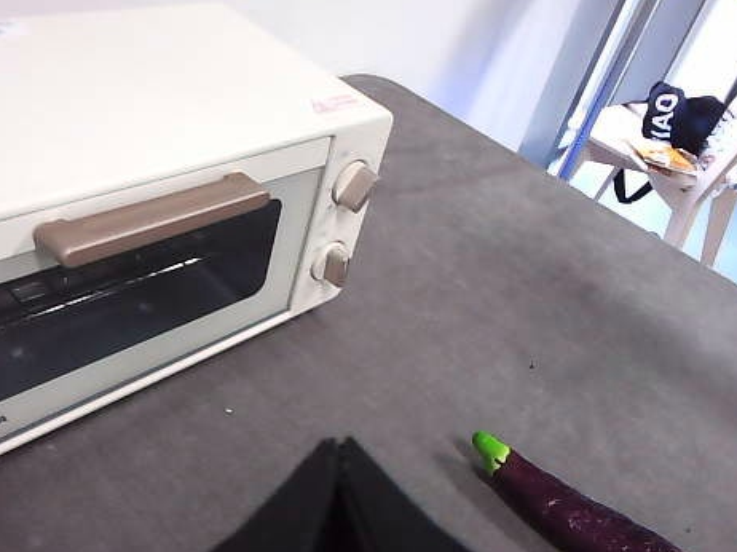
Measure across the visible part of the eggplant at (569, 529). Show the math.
True span ≈ 4.2 cm
Edge pixels: (558, 549), (588, 498)
Span in pixels = sqrt((588 - 558)^2 + (549 - 498)^2) = 59 px
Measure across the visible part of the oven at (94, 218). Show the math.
True span ≈ 24.8 cm
Edge pixels: (8, 34), (167, 374)
Span in pixels = sqrt((167 - 8)^2 + (374 - 34)^2) = 375 px
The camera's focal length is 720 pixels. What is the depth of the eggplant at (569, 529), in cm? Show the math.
Depth = focal length * true span / span in pixels = 720 * 4.2 / 59 = 51.3 cm
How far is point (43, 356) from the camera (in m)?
0.426
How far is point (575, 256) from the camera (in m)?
0.840
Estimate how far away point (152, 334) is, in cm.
49.0
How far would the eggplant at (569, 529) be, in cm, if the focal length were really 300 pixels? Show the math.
Depth = focal length * true span / span in pixels = 300 * 4.2 / 59 = 21.4 cm
